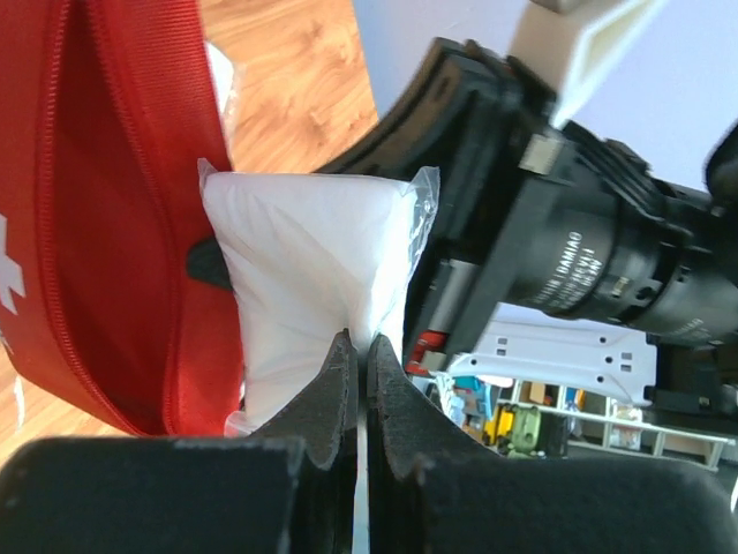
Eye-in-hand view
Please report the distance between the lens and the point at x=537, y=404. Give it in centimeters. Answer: Estimated at 426.5 centimetres.
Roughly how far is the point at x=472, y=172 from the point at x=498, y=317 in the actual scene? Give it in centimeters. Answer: About 34.9 centimetres, straight-line.
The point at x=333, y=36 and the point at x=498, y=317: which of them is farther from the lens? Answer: That's the point at x=333, y=36.
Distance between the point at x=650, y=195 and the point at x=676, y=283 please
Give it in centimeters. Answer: Looks like 3.1 centimetres.
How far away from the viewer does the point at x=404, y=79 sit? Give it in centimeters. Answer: It's 66.0 centimetres away.
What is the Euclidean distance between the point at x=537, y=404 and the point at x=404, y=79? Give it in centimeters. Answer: Roughly 410.0 centimetres.
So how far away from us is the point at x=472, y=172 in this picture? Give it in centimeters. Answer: It's 14.1 centimetres away.
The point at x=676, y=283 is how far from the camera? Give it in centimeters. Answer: Maybe 16.4 centimetres.
